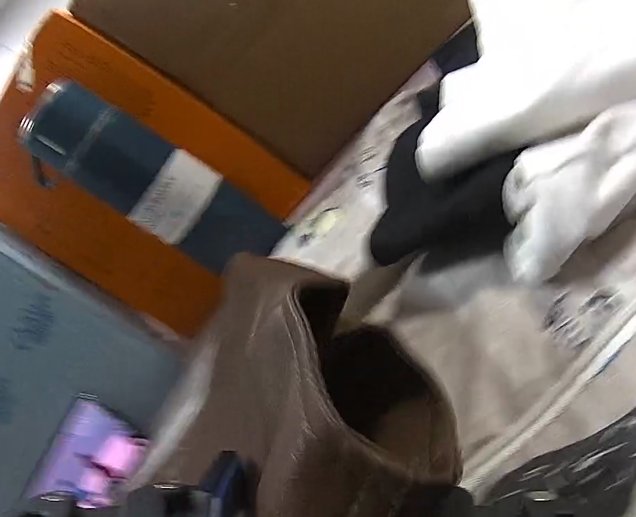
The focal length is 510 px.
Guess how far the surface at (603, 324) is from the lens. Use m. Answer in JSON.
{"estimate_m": 0.156}
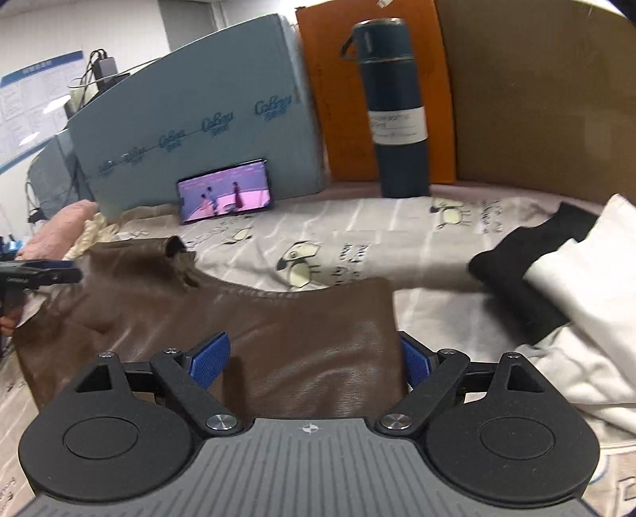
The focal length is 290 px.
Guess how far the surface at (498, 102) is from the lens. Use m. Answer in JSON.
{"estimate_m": 0.285}
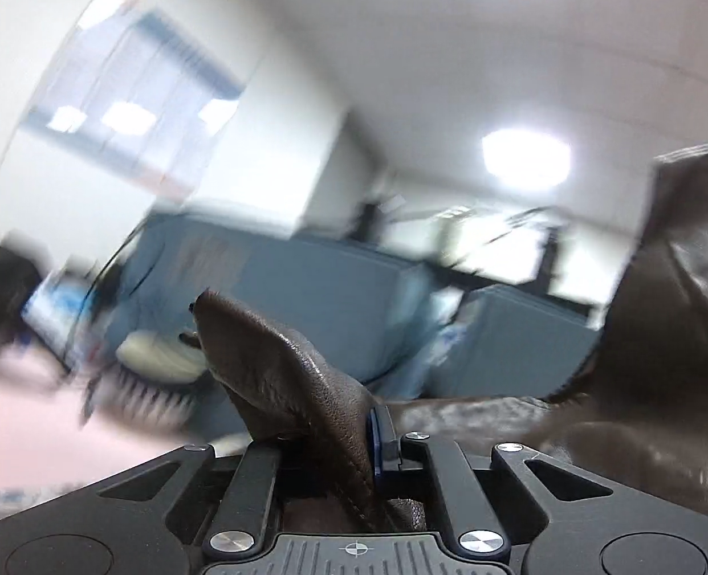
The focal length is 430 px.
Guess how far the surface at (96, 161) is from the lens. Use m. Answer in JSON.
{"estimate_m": 1.977}
